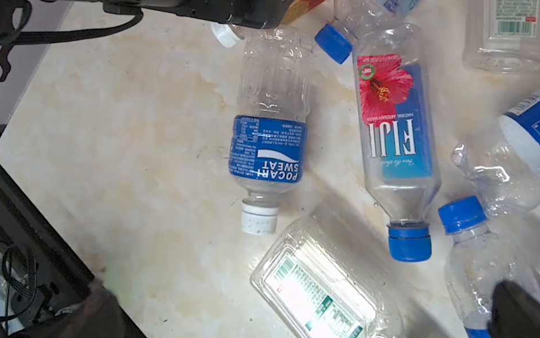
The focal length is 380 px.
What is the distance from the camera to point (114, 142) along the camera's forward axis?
44.4 cm

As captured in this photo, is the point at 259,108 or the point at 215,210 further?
the point at 215,210

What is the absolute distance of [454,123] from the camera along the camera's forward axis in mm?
301

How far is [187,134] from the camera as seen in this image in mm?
406

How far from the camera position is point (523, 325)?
0.278 feet

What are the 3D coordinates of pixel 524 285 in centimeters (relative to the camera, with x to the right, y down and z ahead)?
(15.9, 6.6, 24.1)

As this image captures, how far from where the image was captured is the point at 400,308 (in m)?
0.324

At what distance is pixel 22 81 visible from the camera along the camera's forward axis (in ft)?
1.858

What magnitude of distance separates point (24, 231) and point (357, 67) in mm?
427

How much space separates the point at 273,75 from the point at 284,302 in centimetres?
16.1

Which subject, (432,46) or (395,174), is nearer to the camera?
(395,174)

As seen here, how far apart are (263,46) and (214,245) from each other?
186 millimetres

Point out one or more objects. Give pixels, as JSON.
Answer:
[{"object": "clear blue-labelled plastic bottles", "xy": [394, 129]}]

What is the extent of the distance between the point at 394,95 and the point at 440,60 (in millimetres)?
72

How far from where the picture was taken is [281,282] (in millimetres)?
300

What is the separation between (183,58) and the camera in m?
0.408

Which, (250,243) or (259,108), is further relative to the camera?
(250,243)

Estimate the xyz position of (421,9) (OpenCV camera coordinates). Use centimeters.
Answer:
(13.3, -13.1, 30.7)
